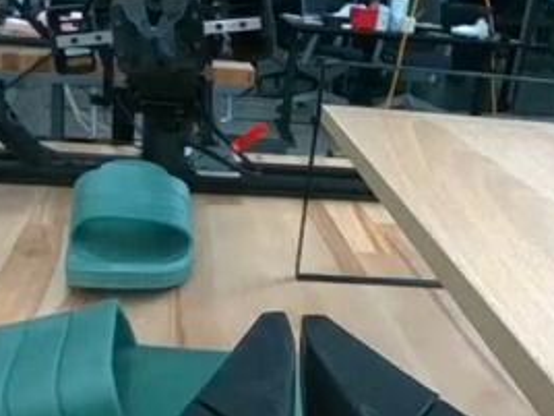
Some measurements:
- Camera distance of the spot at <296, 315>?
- approx. 0.515 meters
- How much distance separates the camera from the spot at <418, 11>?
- approx. 4.435 meters
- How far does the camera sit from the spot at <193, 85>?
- approx. 0.709 meters
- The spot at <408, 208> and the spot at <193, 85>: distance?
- approx. 0.443 meters
